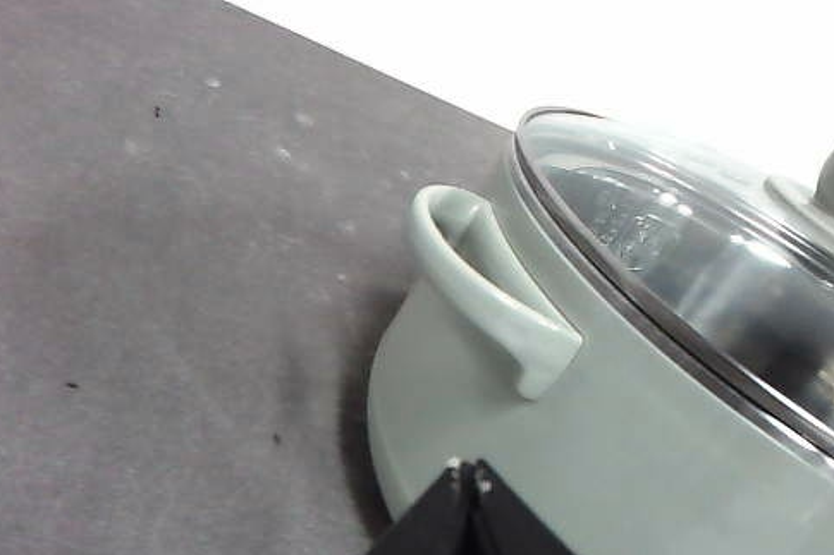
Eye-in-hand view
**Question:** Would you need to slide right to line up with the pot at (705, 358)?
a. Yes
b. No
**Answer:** a.

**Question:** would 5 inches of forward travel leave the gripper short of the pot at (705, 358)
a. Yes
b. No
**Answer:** b.

